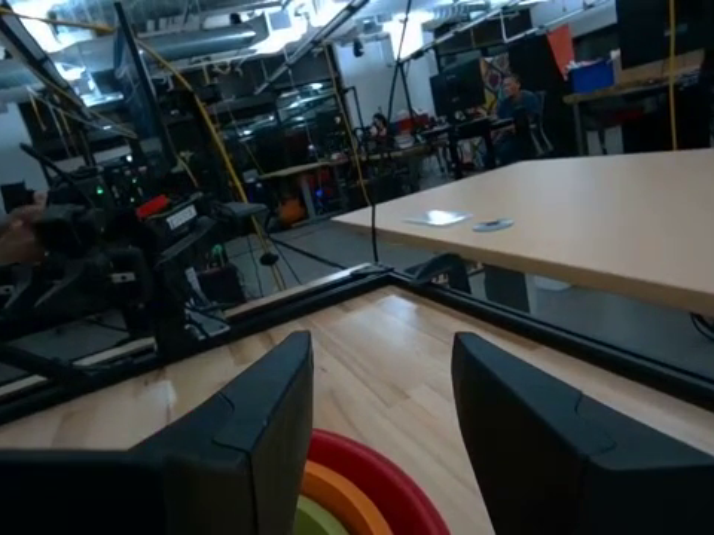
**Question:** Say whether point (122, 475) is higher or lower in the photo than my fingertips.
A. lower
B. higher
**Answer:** A

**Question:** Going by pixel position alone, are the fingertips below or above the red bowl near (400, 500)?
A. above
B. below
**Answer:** A

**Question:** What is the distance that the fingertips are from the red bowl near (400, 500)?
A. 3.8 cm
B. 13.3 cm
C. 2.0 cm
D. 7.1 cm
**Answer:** B

